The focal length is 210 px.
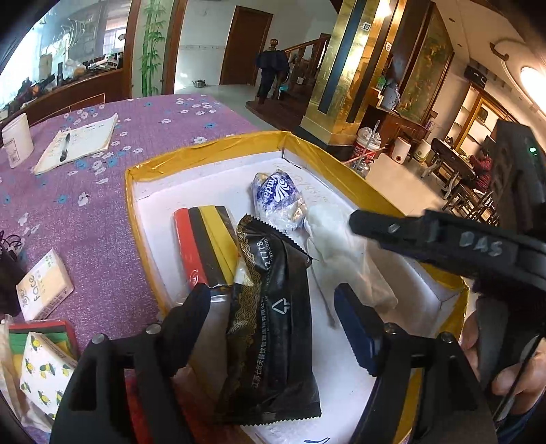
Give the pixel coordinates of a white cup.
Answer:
(15, 137)

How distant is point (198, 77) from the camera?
3.346m

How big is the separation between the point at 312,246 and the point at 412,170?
12.256 ft

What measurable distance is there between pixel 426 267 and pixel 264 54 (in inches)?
122.05

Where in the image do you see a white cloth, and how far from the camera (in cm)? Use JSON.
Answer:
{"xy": [345, 253], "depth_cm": 17.5}

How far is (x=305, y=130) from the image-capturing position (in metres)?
2.038

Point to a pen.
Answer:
(65, 149)

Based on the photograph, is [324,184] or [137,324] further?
[324,184]

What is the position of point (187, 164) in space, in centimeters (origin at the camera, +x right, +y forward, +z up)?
(-9.8, 21.9, 7.6)

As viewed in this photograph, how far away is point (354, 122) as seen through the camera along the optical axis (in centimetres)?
185.0

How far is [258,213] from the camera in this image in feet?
0.640

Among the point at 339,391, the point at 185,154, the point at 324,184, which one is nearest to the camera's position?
the point at 339,391

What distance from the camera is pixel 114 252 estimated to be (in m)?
0.153

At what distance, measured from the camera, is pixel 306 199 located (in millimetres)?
245

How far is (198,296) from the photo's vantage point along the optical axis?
0.101 m

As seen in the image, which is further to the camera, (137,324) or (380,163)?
(380,163)

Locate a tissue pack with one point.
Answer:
(44, 287)

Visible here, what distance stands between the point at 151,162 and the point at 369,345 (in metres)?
0.232

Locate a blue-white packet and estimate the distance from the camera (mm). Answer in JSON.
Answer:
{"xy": [276, 198], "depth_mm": 197}

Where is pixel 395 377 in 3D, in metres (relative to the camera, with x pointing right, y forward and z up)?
(0.038, 0.045, -0.046)

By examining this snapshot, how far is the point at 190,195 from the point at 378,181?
7.766 ft

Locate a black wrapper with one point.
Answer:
(270, 328)

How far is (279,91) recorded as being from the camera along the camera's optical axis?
2766 mm
